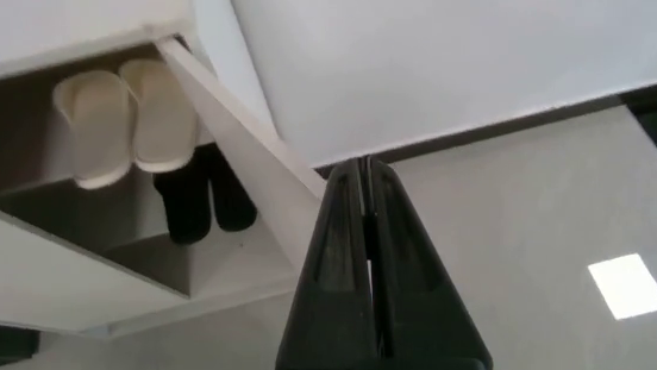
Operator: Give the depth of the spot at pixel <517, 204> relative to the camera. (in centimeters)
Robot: Depth: 108.5 cm.
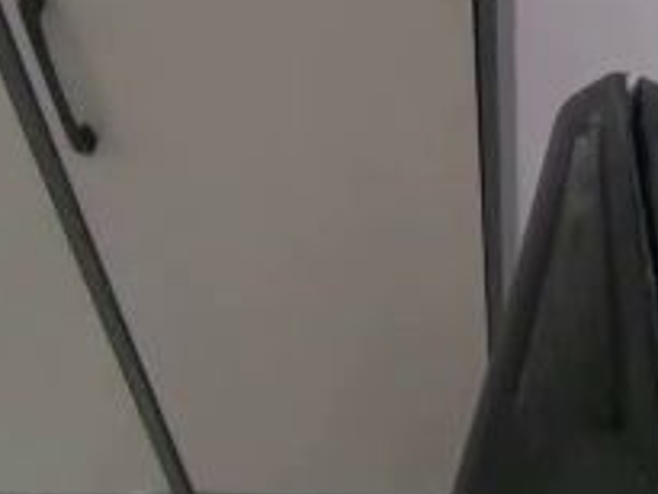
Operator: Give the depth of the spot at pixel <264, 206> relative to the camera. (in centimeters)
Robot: Depth: 69.3 cm.
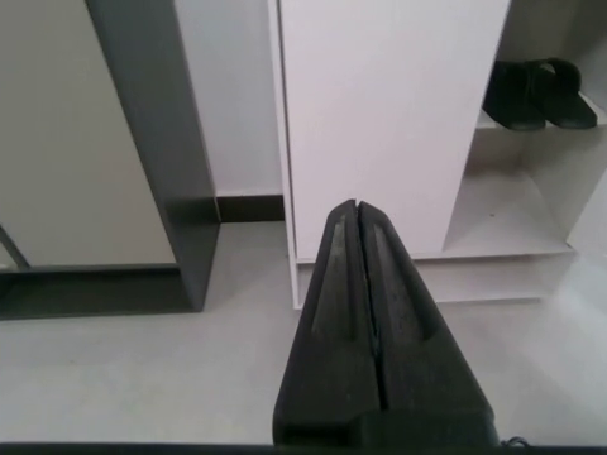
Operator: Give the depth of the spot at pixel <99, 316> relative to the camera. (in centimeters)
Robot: Depth: 82.5 cm.
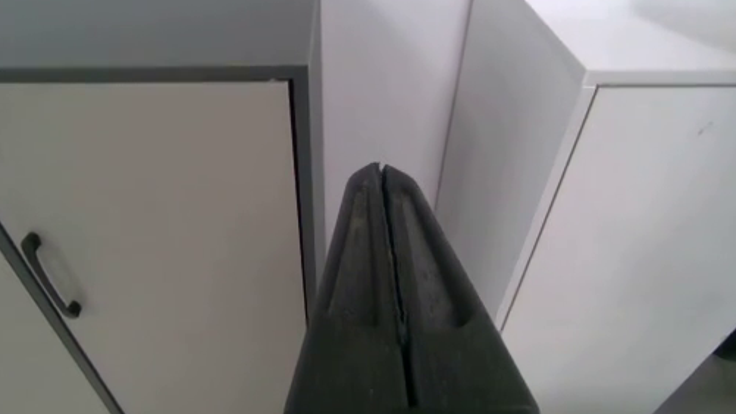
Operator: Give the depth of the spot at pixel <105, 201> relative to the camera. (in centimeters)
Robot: Depth: 41.8 cm.
